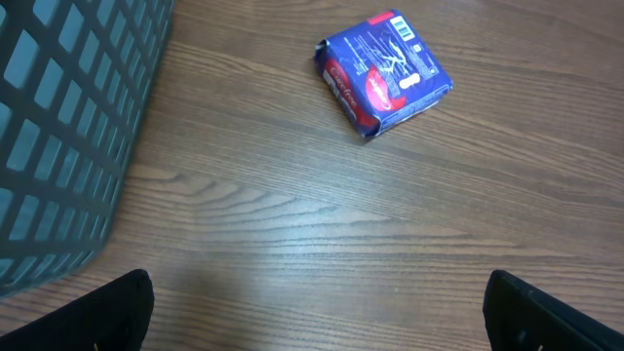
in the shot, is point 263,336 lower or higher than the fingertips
Lower.
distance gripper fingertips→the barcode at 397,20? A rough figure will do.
About 15 inches.
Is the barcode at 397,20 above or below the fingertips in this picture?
Above.
